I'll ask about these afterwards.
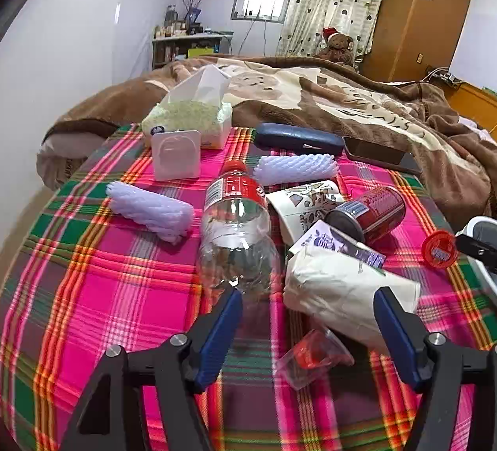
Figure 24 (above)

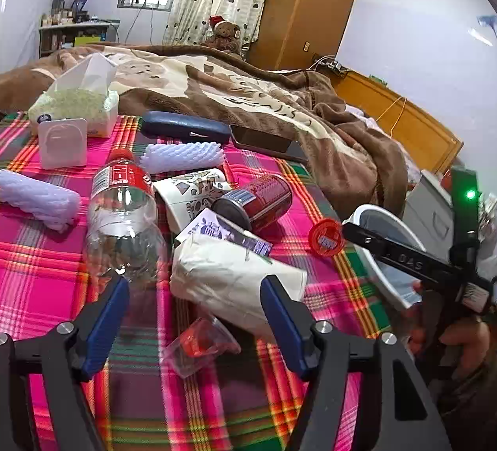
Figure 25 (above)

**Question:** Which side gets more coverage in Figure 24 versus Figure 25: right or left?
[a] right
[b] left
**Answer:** b

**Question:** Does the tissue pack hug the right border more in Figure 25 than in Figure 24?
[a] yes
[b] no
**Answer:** b

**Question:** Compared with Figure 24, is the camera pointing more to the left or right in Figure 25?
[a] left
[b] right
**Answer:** b

